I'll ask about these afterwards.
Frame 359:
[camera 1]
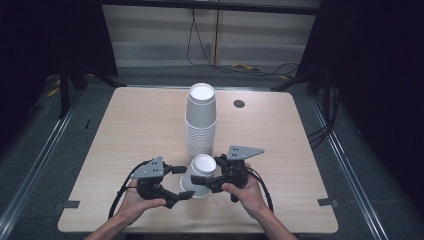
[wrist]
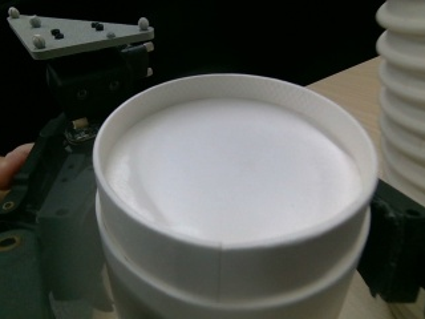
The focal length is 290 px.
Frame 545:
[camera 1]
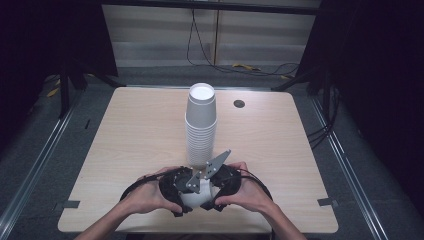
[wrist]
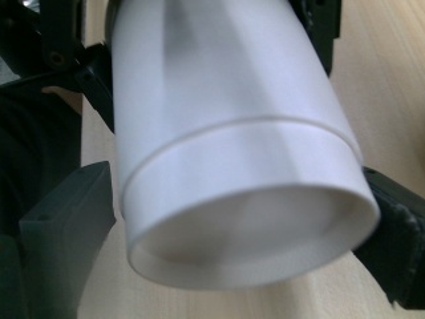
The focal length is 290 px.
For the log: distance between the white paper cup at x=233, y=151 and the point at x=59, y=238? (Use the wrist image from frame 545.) About 0.043 meters
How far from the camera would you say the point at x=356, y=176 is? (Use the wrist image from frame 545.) About 0.064 meters
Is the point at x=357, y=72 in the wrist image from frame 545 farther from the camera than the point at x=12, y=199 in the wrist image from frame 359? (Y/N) Y
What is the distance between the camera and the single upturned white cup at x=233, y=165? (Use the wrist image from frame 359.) About 0.071 meters
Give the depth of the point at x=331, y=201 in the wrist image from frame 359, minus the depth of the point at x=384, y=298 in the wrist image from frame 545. -0.072 meters
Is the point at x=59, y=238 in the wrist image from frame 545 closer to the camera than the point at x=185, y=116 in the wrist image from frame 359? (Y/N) Y
